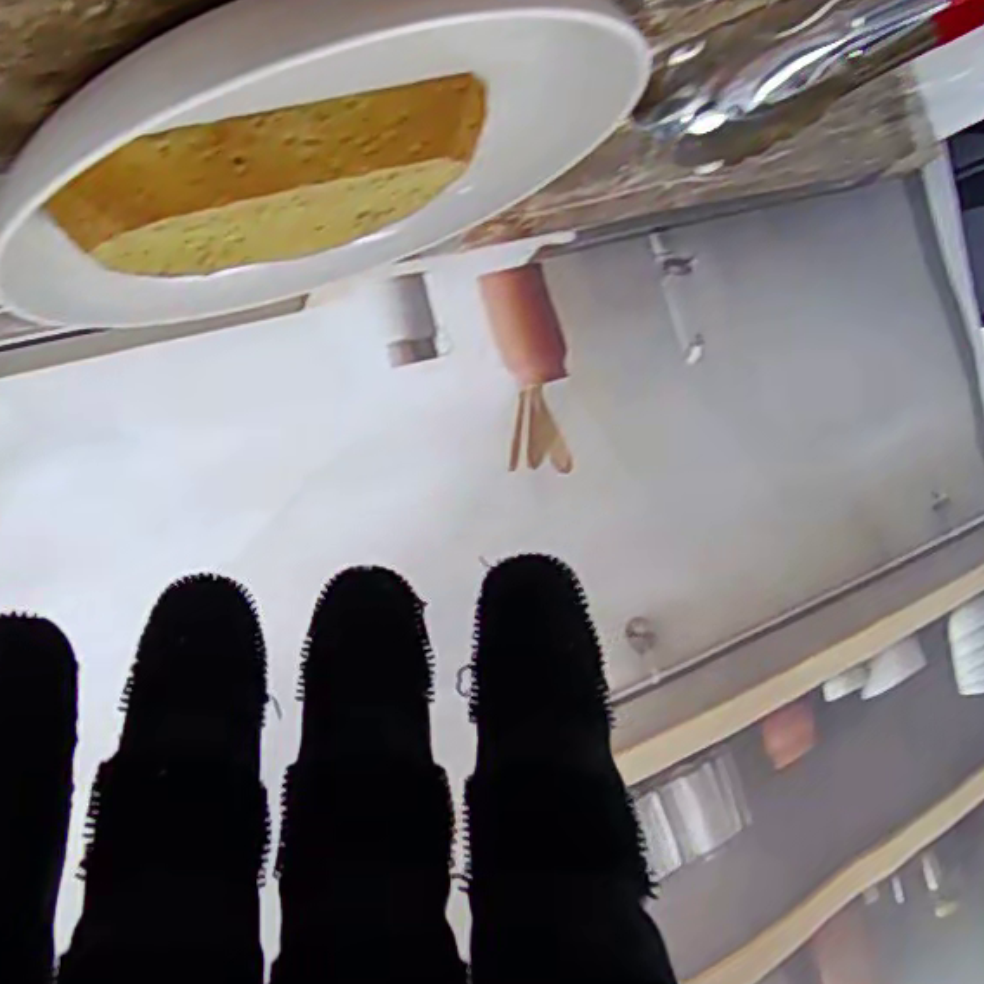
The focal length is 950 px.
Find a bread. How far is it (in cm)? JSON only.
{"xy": [262, 186], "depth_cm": 34.6}
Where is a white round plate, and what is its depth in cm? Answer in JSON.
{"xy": [316, 38], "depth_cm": 24.7}
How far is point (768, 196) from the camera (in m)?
0.83
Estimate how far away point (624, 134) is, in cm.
50.4
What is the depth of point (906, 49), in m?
0.50
